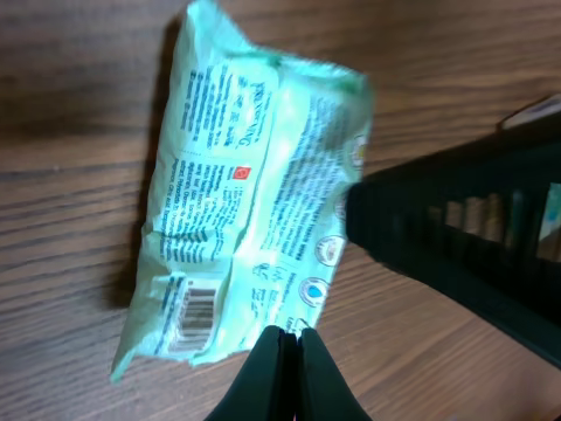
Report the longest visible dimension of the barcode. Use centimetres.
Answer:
2.2
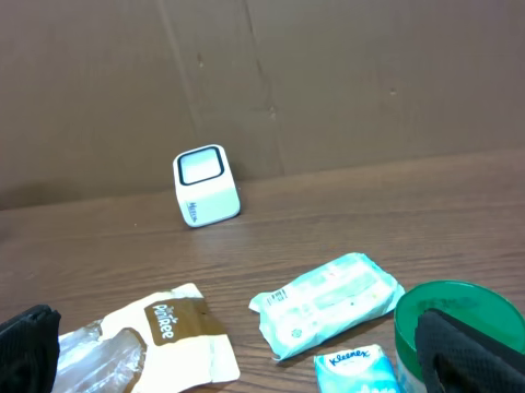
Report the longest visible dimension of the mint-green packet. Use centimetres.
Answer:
12.6
